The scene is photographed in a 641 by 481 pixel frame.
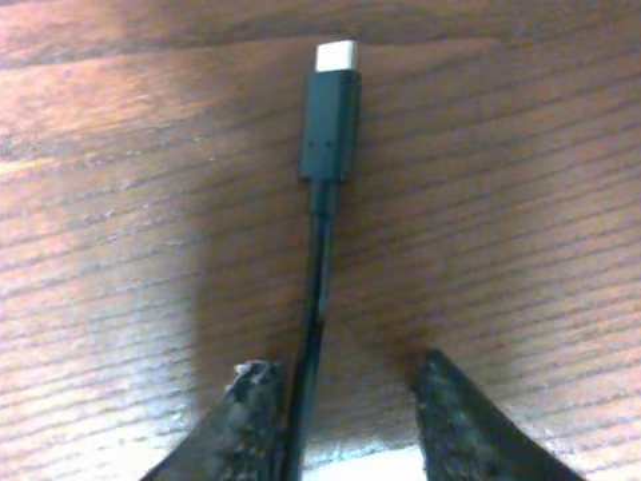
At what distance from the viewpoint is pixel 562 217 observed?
0.094 meters

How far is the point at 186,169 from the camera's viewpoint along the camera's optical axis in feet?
0.325

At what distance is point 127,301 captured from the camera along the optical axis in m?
0.102

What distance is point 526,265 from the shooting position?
0.095 m

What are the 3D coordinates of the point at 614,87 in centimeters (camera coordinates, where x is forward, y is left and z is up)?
(9.2, -6.5, 3.4)

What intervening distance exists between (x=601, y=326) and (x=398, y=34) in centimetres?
8.0

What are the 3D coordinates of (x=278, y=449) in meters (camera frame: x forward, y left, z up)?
(0.095, 0.009, -0.046)

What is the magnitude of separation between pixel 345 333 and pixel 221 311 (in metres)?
0.029

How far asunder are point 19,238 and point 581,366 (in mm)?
133

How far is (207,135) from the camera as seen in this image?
3.88 inches

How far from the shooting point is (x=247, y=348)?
0.100 m

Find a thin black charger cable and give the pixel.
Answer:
(329, 127)

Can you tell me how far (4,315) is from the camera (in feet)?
0.340

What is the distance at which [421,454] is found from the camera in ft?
0.321

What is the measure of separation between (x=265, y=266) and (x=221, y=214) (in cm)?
1.5
